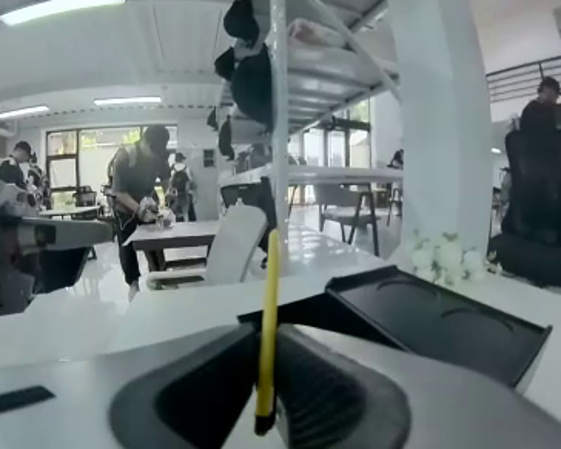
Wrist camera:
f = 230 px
Which is closest to the camera between the box located at [436, 315] and point [236, 232]? Use a full sentence.
=> Out of the box located at [436, 315] and point [236, 232], closest to the camera is the box located at [436, 315].
How far off is point [429, 118] from whoever took this picture? Use a full sentence.
=> The distance from the camera to point [429, 118] is 605 millimetres.
Estimate the camera's range to point [322, 241]. Use a full sentence.
=> The distance from the camera to point [322, 241] is 1490 millimetres.
Distance from camera to the knife located at [270, 309]: does it exceed 46 millimetres?
=> yes
I need to know which of point [472, 202] and point [296, 236] is farther from the camera. Use a full sentence.
=> Measured from the camera, the farther of point [472, 202] and point [296, 236] is point [296, 236].
I need to know: is point [248, 102] over 1300 millimetres from the camera?
=> no
Could you check if point [136, 57] is closer to the camera than 5000 millimetres?
=> yes
